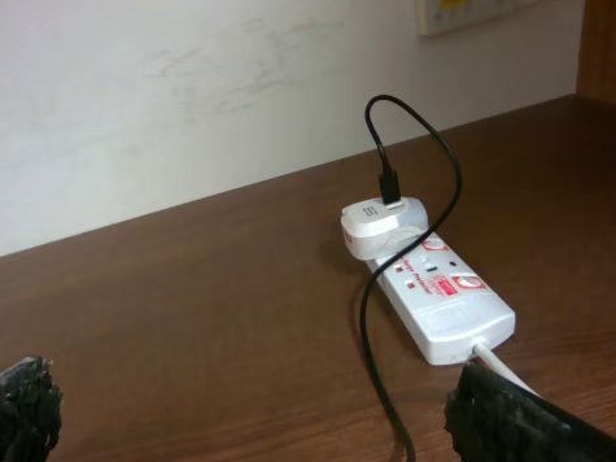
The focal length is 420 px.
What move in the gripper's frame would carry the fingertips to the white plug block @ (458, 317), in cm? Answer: right by 13.7 centimeters, down by 10.4 centimeters and forward by 16.4 centimeters
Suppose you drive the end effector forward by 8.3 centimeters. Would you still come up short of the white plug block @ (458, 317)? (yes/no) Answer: yes
